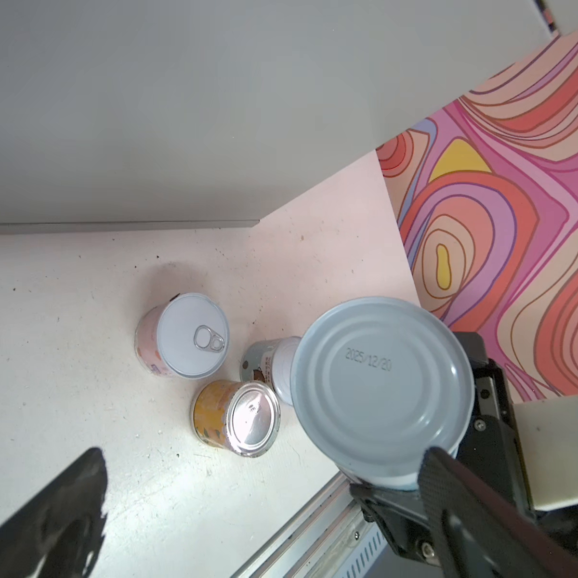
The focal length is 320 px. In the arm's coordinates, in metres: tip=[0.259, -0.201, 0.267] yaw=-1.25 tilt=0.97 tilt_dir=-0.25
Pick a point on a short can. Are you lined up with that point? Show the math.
Short can: pixel (237, 410)
Spot straight below the gripper: (81, 418)
Offset right in the image ≈ 0.116 m
Offset up in the image ≈ 0.005 m
Image right, in the arm's axes = (cos(yaw), sin(yaw)) = (cos(-1.25), sin(-1.25)) = (0.315, -0.949)
Image up, in the arm's axes = (-sin(yaw), cos(yaw)) = (0.949, 0.315)
Move = offset right × image right + offset up × image up = 0.116 × (0.315, -0.949) + 0.005 × (0.949, 0.315) = (0.041, -0.109) m
New position = tip + move = (0.259, -0.201) + (0.041, -0.109) = (0.300, -0.310) m
Length of the move = √(0.041² + (-0.109)²) = 0.116 m
Lined up (within 0.02 m)? 0.116 ≥ 0.02, so no
